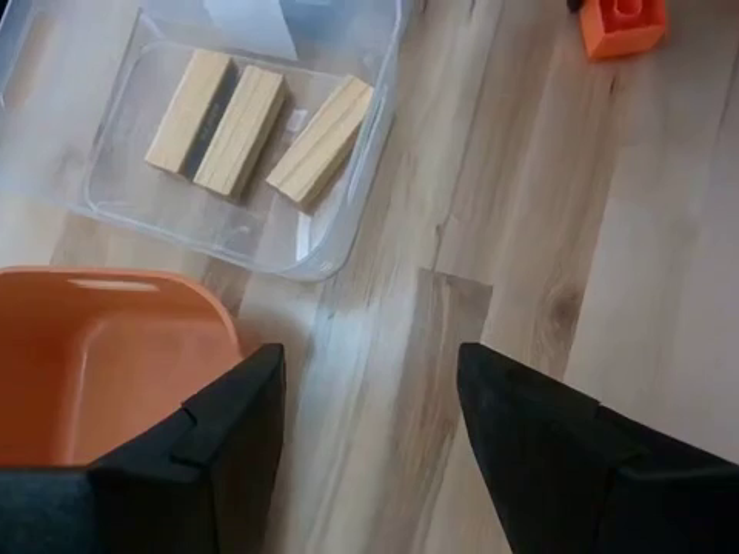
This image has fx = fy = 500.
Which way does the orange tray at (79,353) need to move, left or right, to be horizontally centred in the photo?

right

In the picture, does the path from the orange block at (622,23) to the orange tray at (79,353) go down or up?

down

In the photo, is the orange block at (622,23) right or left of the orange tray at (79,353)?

right

